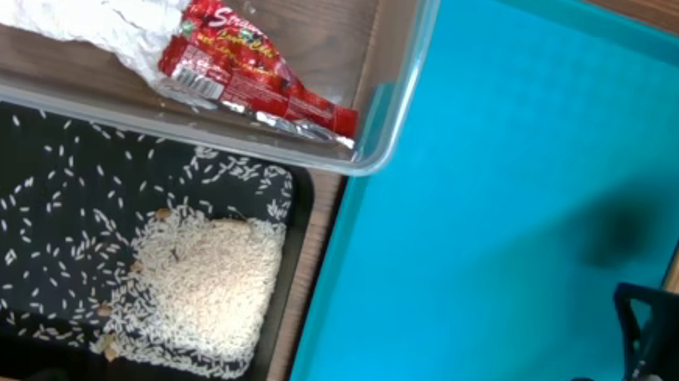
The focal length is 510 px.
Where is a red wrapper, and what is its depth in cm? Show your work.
Location: (257, 70)
Edges: (181, 30), (336, 139)
Apparent size = √((336 − 181)² + (139 − 30)²) = 189 px
Physical size ≈ 11.9 cm
Distance = focal length × physical size ÷ apparent size = 510 × 11.9 ÷ 189 = 32.1 cm
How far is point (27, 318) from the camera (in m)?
0.36
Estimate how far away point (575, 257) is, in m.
0.40
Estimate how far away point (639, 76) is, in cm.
38.0
